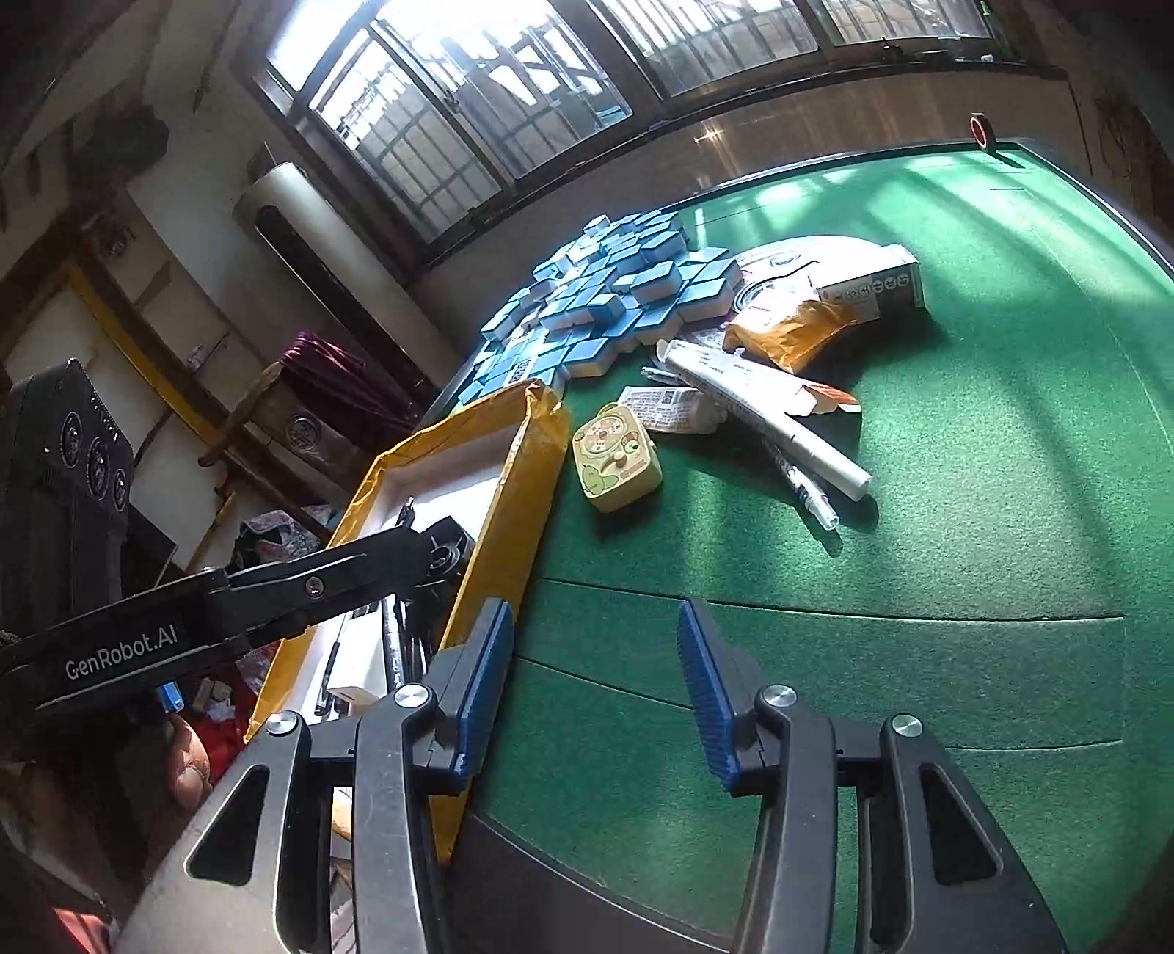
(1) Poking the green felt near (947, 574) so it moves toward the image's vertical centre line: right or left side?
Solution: right
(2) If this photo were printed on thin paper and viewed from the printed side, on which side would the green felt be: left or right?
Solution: right
